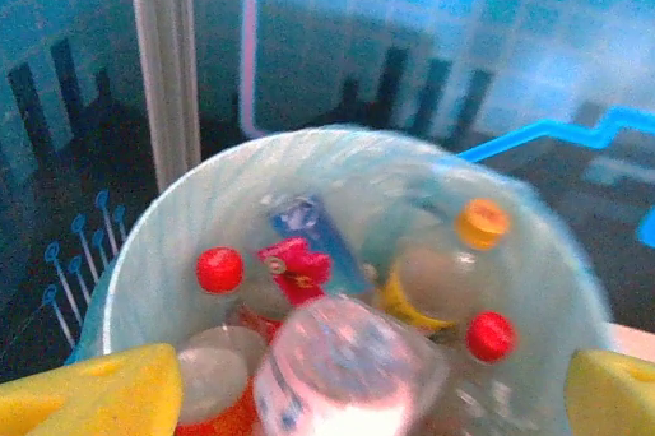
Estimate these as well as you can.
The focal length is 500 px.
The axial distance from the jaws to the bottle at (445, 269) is 23 centimetres.
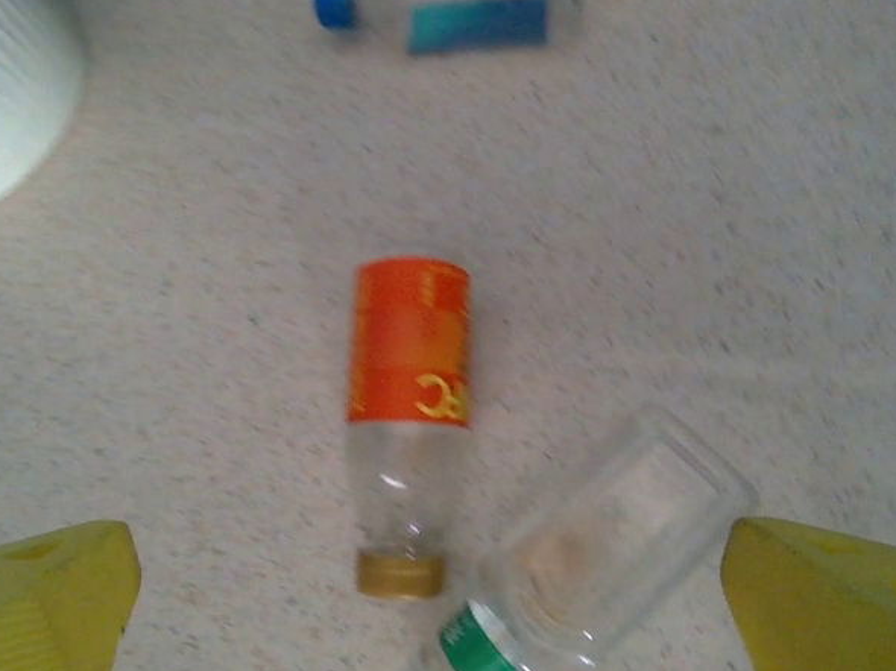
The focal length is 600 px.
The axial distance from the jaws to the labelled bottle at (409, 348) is 16 centimetres.
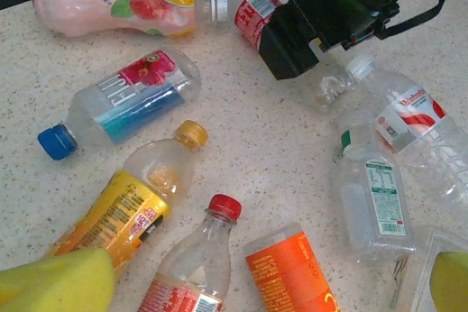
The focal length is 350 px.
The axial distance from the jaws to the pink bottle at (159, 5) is 34 centimetres.
